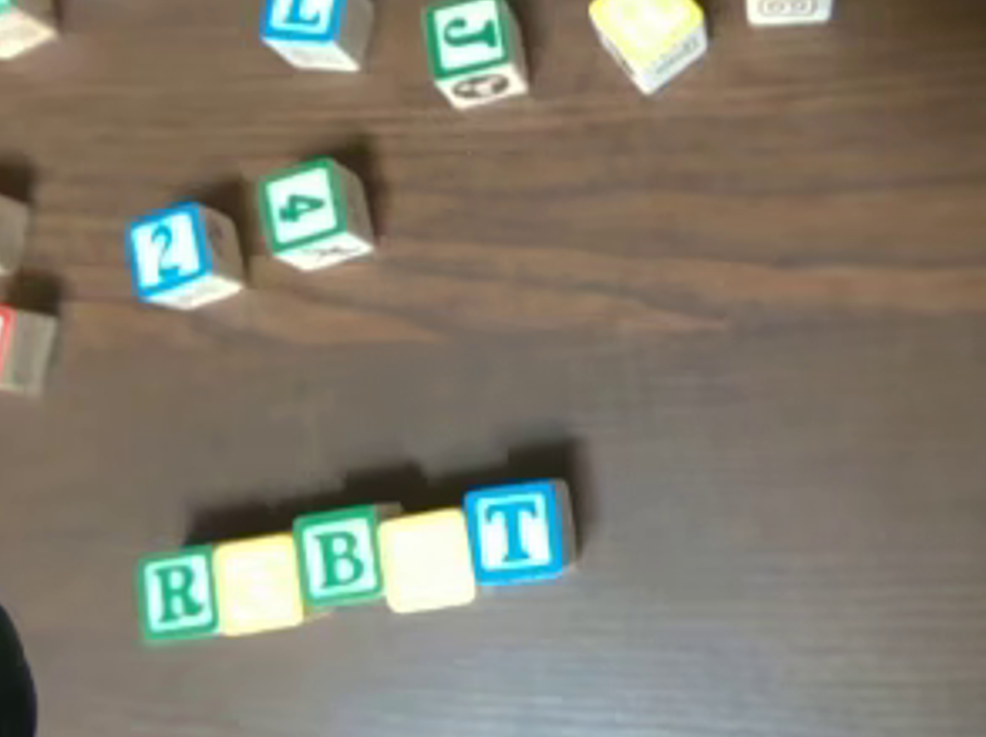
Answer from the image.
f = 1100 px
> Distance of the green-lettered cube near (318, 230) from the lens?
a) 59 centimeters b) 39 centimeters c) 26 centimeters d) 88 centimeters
b)
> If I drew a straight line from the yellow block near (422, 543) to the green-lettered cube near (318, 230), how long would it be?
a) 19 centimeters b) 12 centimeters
b)
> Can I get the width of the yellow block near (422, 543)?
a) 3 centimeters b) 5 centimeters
a)
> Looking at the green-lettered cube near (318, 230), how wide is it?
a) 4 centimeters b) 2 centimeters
a)
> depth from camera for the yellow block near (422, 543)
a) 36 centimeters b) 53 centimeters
a)
